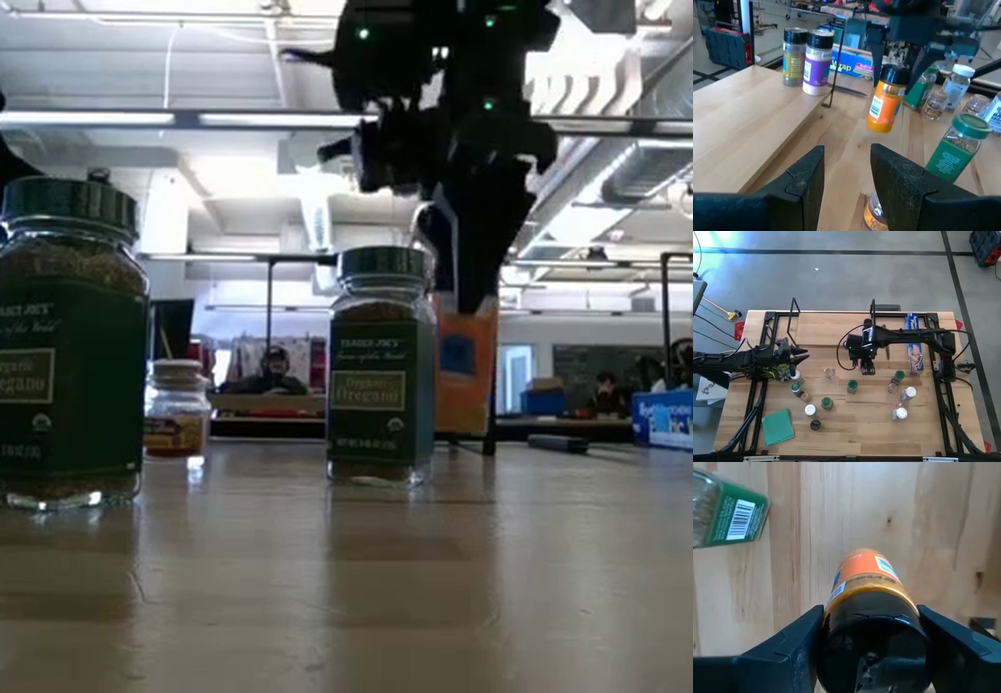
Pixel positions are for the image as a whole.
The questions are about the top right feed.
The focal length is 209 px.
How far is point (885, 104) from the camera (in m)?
0.332
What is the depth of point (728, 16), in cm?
312.2
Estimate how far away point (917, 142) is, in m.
0.389
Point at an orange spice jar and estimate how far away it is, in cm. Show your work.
Location: (883, 105)
Endpoints: (877, 131), (898, 65)
Span in pixels = √((898 - 877)² + (131 - 65)²) = 69 px
True span ≈ 11.4 cm
Distance from the camera = focal length · true span / span in pixels = 209 · 11.4 / 69 = 34.5 cm
